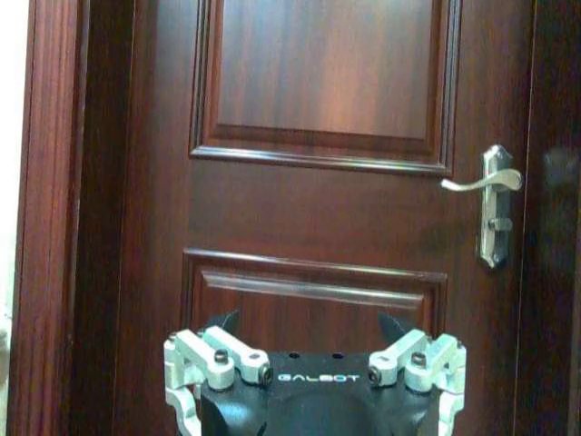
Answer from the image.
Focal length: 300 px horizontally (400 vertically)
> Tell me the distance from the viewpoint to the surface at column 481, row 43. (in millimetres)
493 mm
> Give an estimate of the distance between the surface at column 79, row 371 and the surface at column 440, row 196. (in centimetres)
61.2 cm
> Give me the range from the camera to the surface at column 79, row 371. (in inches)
17.7 in
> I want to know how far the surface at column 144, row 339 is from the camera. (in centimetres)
52.3 cm
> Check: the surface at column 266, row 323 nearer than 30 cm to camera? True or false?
false
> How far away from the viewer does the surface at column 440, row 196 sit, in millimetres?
494 mm
